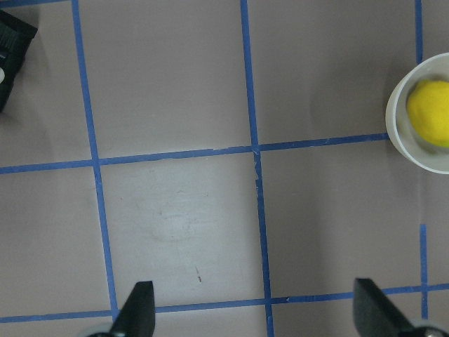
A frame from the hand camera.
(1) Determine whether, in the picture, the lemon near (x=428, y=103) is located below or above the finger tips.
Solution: above
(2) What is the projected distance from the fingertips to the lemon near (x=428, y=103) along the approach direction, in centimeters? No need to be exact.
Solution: 28 cm
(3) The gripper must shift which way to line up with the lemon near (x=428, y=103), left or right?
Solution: right
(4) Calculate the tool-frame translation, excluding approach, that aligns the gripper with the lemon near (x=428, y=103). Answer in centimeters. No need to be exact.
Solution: right by 25 cm / up by 11 cm
